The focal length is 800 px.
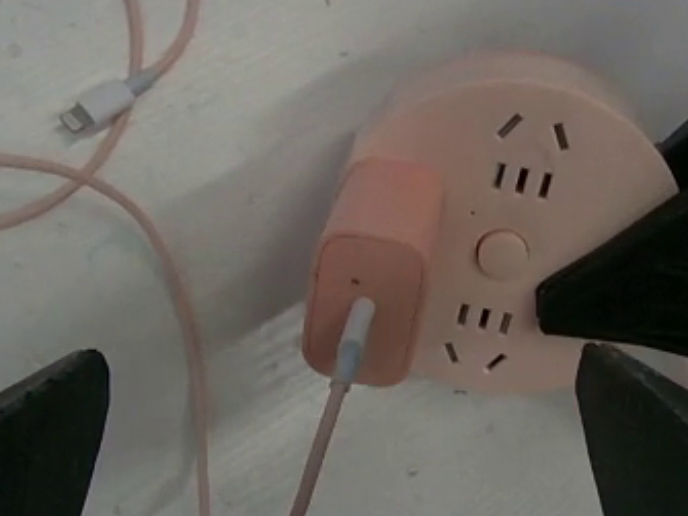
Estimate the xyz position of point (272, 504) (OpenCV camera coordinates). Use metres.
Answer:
(-0.022, 0.077, 0.255)

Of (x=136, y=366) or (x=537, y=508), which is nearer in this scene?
(x=136, y=366)

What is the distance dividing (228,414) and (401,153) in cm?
9.9

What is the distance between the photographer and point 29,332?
0.757ft

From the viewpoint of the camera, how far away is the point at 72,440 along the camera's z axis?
0.13 m

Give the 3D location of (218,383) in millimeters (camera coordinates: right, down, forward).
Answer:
(-38, 38, 249)

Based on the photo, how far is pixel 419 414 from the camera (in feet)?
0.89

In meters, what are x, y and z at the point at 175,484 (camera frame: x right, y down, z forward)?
(-0.050, 0.067, 0.245)

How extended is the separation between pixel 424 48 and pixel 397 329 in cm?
12.5

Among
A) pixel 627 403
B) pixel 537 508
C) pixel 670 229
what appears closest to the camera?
pixel 627 403

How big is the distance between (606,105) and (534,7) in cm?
10.6

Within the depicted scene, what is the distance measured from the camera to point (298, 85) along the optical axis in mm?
258

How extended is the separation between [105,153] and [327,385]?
99 millimetres

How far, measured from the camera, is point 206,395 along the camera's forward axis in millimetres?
248

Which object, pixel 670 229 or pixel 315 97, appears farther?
pixel 315 97

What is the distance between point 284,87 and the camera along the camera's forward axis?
0.840 feet

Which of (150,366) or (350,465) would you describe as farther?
(350,465)

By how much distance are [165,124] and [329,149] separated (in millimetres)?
52

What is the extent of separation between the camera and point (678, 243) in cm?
19.8

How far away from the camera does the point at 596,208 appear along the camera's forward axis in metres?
0.21

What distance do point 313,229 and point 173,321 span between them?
2.05 inches

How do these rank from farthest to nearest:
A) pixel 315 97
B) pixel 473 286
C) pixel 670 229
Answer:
1. pixel 315 97
2. pixel 473 286
3. pixel 670 229

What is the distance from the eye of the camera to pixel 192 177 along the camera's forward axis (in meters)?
0.25
